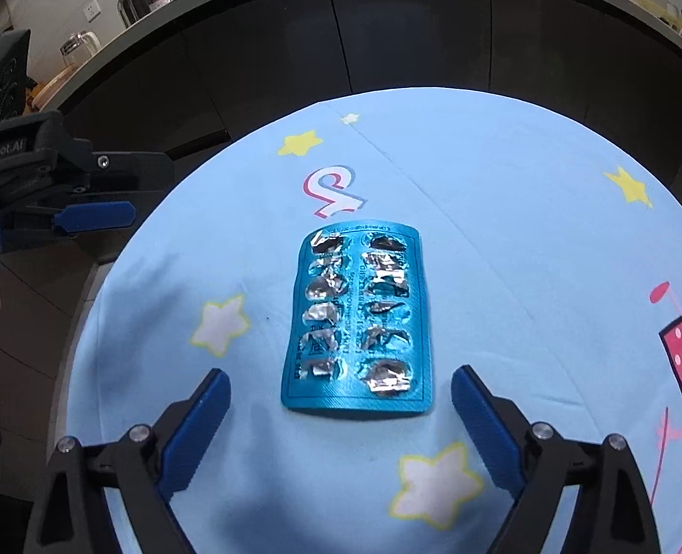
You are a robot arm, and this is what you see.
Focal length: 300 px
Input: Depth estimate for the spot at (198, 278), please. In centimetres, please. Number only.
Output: 18.8
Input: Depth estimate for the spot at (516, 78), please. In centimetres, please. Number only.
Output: 52.4
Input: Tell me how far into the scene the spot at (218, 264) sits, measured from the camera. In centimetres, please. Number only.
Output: 19.1
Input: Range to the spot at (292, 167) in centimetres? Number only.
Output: 23.2
